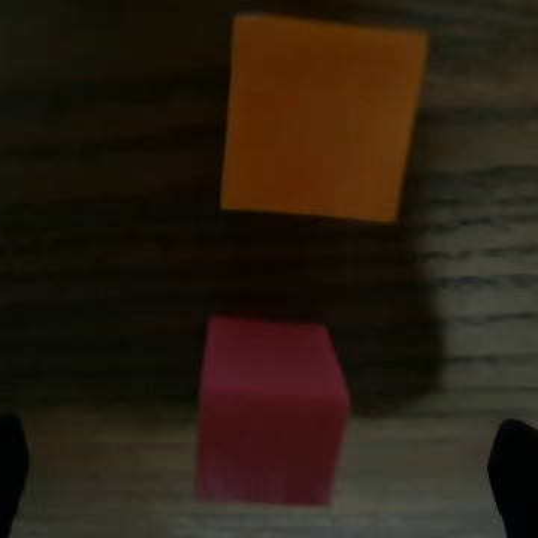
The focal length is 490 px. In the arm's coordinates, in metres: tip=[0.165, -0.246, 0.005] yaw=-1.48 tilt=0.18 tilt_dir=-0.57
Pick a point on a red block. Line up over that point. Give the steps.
Red block: pixel (274, 395)
Where the gripper would land: (253, 449)
Offset right in the picture ≈ 0.003 m
Offset up in the picture ≈ 0.020 m
Picture right, in the arm's axes = (cos(yaw), sin(yaw)) = (cos(-1.48), sin(-1.48)) = (0.091, -0.996)
Picture up, in the arm's axes = (-sin(yaw), cos(yaw)) = (0.996, 0.091)
Move = offset right × picture right + offset up × picture up = 0.003 × (0.091, -0.996) + 0.020 × (0.996, 0.091) = (0.020, -0.001) m
Goal = tip + move = (0.165, -0.246) + (0.020, -0.001) = (0.185, -0.247) m
Distance to move = √(0.020² + (-0.001)²) = 0.02002 m
Lined up before moving (within 0.02 m)? 0.02002 ≥ 0.02, so no
